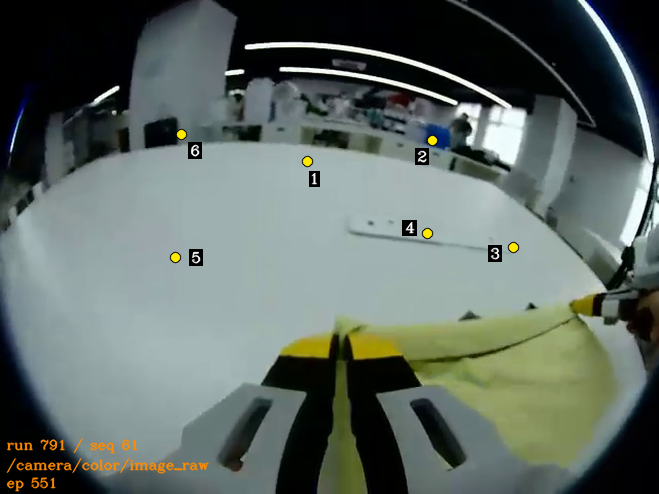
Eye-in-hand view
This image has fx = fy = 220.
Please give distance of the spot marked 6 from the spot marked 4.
About 253.5 centimetres apart.
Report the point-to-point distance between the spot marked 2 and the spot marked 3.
My estimate is 226.3 centimetres.
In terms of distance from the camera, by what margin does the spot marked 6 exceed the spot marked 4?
Just about 138.3 centimetres.
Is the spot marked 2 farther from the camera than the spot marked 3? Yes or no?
Yes.
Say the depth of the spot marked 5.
Somewhere near 18.3 centimetres.
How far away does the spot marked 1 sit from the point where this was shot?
55.0 centimetres, roughly.
